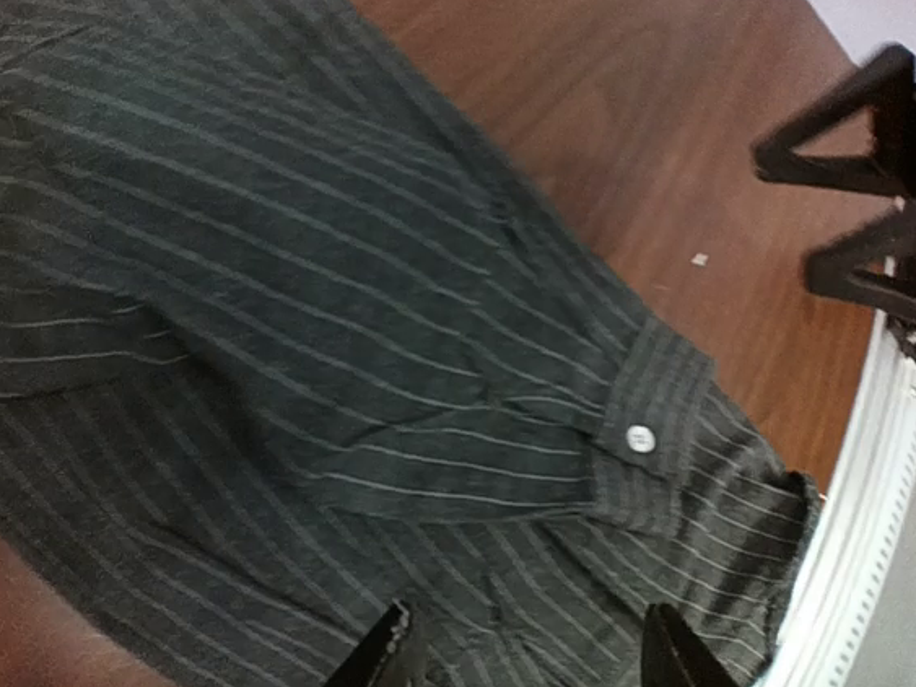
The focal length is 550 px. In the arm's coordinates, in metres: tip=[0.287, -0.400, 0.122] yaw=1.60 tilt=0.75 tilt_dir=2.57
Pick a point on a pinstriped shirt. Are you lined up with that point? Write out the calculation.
Pinstriped shirt: pixel (319, 375)
Where the gripper would land if lowered vertically: (394, 538)
Error right in the image ≈ -0.030 m
Error up in the image ≈ 0.055 m
Image right, in the arm's axes = (cos(yaw), sin(yaw)) = (cos(1.60), sin(1.60)) = (-0.029, 1.000)
Image up, in the arm's axes = (-sin(yaw), cos(yaw)) = (-1.000, -0.029)
Move = error right · image right + error up · image up = -0.030 · (-0.029, 1.000) + 0.055 · (-1.000, -0.029) = (-0.054, -0.032) m
Target = tip + move = (0.287, -0.400) + (-0.054, -0.032) = (0.233, -0.432) m
Distance to move = √((-0.054)² + (-0.032)²) = 0.063 m
Lined up (within 0.02 m)? 0.063 ≥ 0.02, so no
